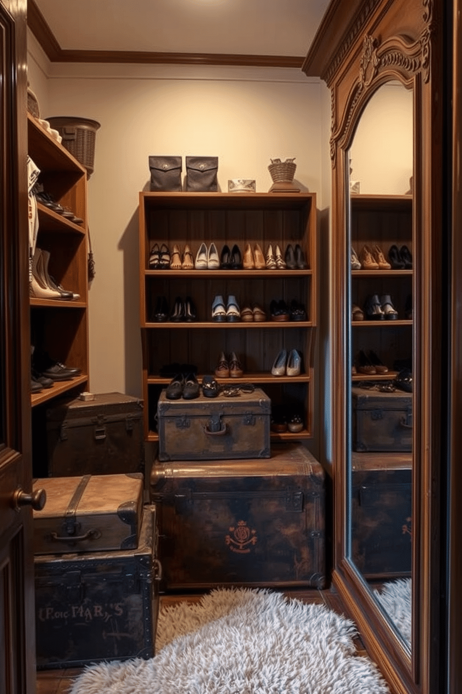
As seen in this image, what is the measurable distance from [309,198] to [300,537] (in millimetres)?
1708

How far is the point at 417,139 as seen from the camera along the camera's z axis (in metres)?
1.40

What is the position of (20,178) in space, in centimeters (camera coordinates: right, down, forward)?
(-47, -37, 111)

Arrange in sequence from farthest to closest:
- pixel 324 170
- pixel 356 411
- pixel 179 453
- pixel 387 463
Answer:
pixel 324 170, pixel 179 453, pixel 356 411, pixel 387 463

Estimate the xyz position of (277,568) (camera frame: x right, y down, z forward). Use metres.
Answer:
(0.21, 1.02, 2.30)

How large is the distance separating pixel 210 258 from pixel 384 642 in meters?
1.92

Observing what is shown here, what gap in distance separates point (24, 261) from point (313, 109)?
2.38 m

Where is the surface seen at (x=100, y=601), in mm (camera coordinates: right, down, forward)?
(-470, 920, 1805)

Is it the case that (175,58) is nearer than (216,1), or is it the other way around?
(216,1)

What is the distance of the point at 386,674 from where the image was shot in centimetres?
169

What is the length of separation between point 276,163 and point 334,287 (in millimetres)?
822

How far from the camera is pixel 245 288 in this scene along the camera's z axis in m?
2.94

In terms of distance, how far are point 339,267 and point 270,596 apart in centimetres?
148

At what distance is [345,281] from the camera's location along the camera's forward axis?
7.04ft

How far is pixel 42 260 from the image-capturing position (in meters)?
2.34

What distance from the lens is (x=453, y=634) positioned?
1.20m

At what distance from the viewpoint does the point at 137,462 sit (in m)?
2.54

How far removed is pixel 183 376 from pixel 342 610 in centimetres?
134

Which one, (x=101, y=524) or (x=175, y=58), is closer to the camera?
(x=101, y=524)

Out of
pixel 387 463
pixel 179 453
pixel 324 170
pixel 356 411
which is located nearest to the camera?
pixel 387 463

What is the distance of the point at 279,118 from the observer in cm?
293

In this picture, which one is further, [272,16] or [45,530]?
[272,16]

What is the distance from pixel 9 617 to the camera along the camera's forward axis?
1035mm
